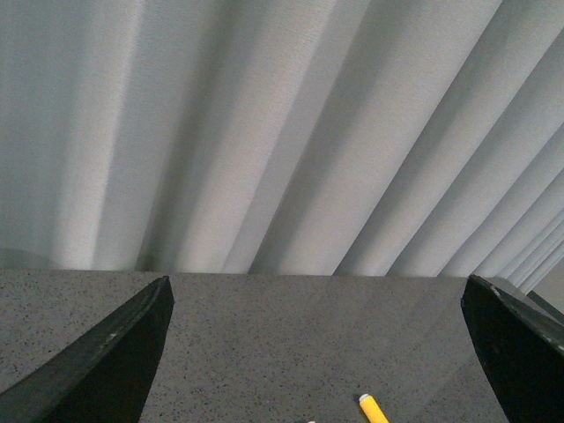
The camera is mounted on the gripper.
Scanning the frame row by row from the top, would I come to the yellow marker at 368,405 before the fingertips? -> No.
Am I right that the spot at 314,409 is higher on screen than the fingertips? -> No.
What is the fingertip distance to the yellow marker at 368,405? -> 34.3cm.
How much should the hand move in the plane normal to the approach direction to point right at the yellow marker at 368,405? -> 8.6cm right and 29.7cm down.
